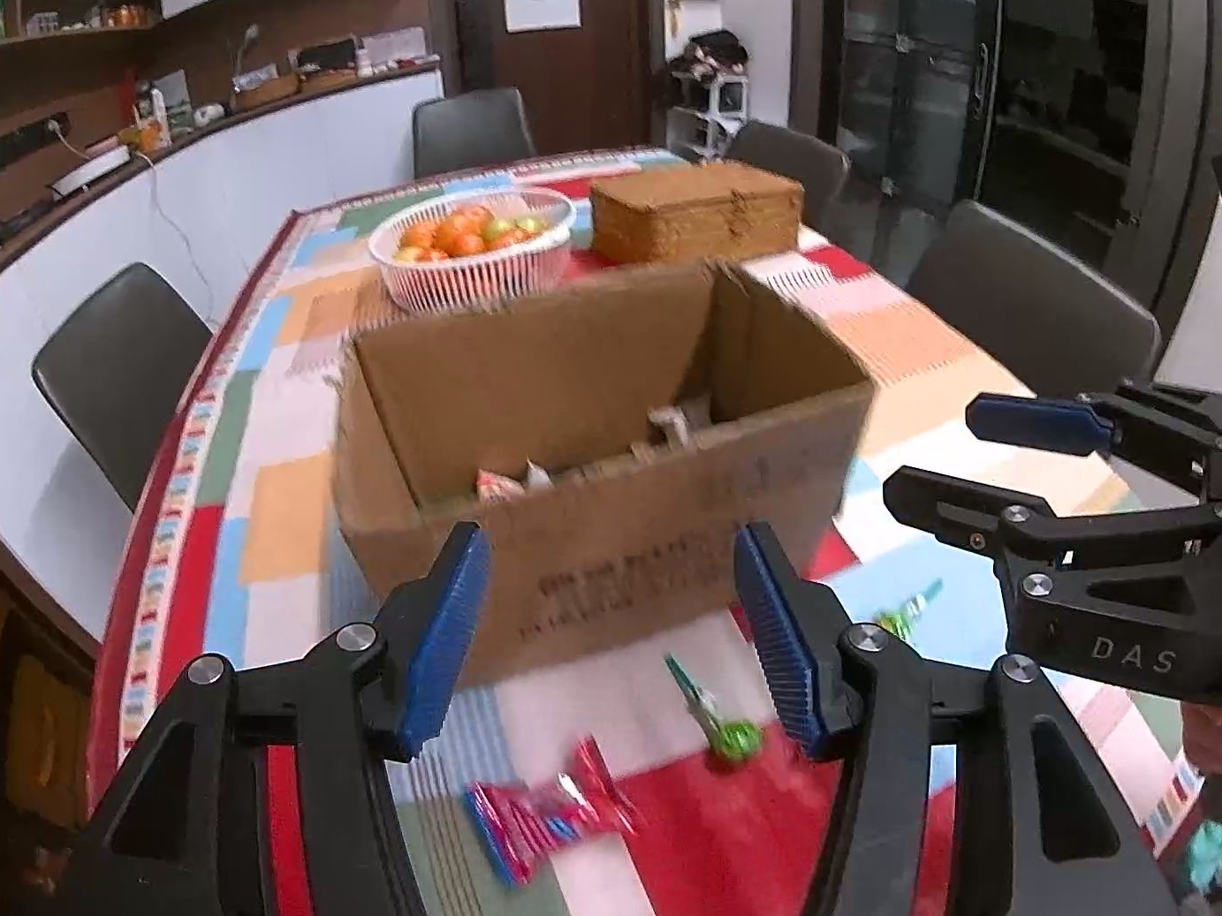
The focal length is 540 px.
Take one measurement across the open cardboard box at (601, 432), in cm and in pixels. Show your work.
True size ≈ 20.0 cm
Edge pixels: (567, 284), (649, 634)
Apparent size = √((649 - 567)² + (634 - 284)²) = 359 px
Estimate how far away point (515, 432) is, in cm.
34.6
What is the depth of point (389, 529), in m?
0.170
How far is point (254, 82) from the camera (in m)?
1.482
